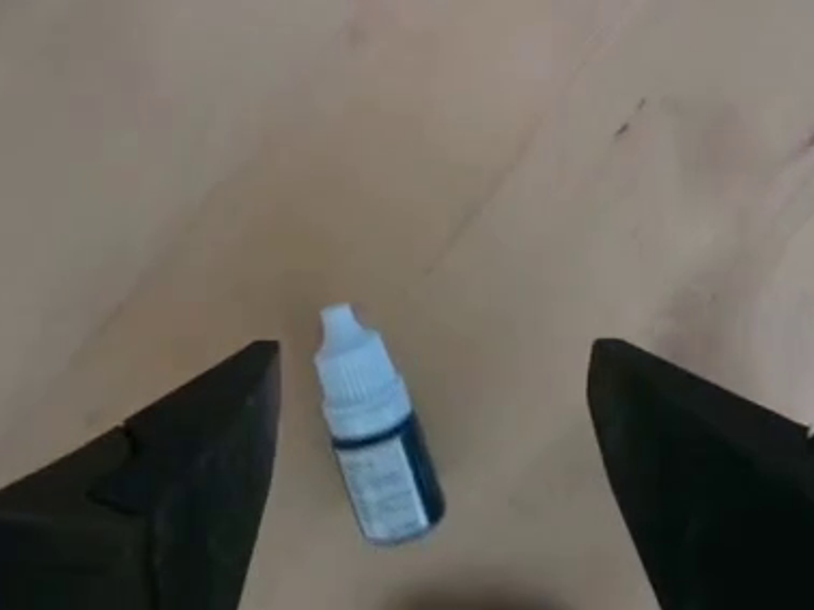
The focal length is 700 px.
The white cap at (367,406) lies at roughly 142 millimetres from the camera.
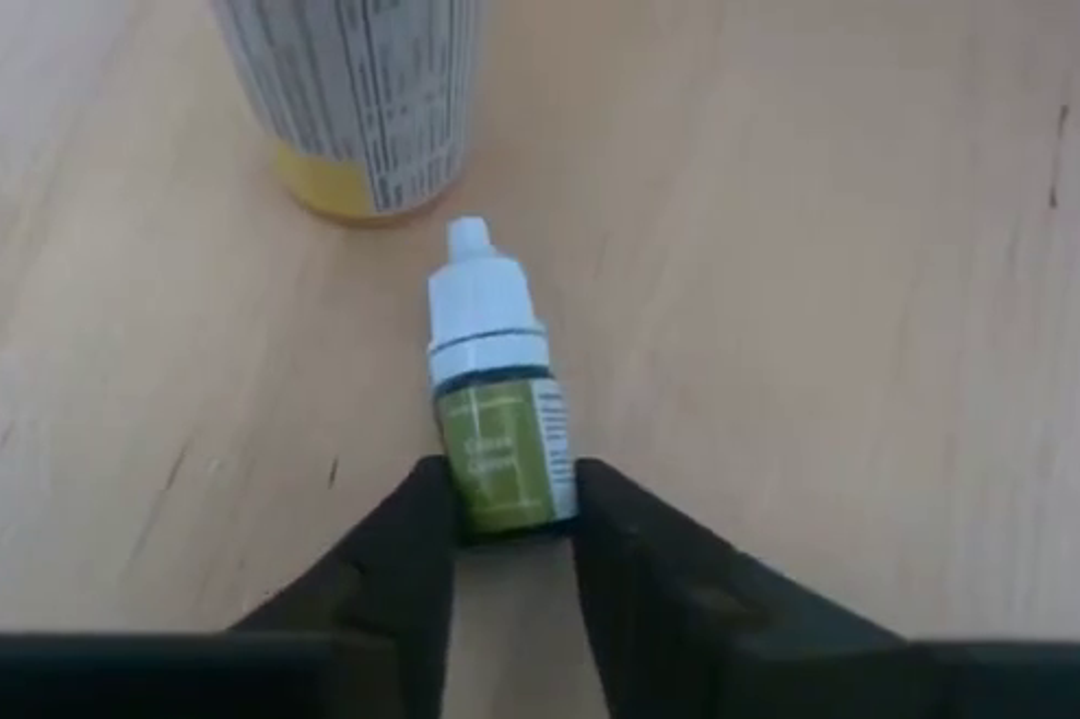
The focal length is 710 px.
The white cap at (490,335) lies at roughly 100 millimetres from the camera.
